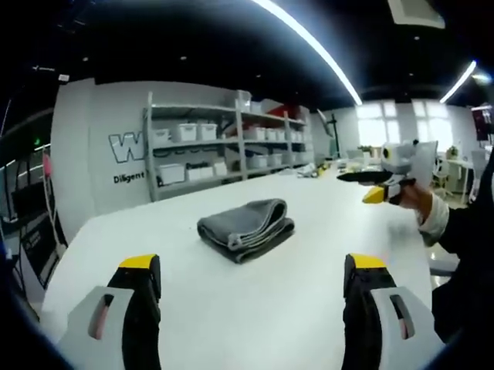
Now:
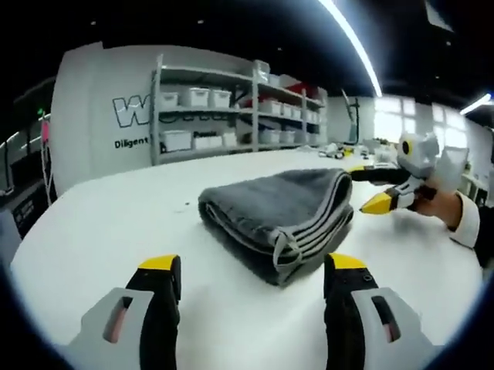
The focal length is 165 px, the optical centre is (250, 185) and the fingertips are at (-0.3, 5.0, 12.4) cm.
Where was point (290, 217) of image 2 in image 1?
[244, 229]
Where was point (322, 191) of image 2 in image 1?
[265, 213]
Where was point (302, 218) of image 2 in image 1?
[251, 229]
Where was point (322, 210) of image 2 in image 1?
[263, 224]
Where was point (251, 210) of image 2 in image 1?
[224, 227]
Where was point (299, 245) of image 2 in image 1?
[244, 241]
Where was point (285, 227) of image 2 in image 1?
[238, 233]
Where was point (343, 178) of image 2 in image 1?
[278, 204]
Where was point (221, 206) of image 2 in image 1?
[209, 226]
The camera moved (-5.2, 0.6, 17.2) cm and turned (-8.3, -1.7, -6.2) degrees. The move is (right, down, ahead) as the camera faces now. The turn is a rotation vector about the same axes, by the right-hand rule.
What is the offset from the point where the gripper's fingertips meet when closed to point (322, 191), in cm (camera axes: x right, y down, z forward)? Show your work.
In image 1: (265, 213)
Lens distortion: too large to triangulate
Estimated depth ≈ 19.6 cm
Right of the camera ≈ 9.2 cm
Down from the camera ≈ 0.8 cm
From the fingertips = (right, down, depth) - fingertips = (9.2, 0.8, 19.6) - (-0.3, 5.0, 12.4) = (9.5, -4.2, 7.2) cm
Between the fingers? no
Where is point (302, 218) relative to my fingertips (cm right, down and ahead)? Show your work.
In image 1: (251, 229)
Lens distortion: too large to triangulate
Estimated depth ≈ 16.4 cm
Right of the camera ≈ 5.5 cm
Down from the camera ≈ 3.5 cm
From the fingertips = (right, down, depth) - fingertips = (5.5, 3.5, 16.4) - (-0.3, 5.0, 12.4) = (5.8, -1.5, 4.0) cm
Between the fingers? no
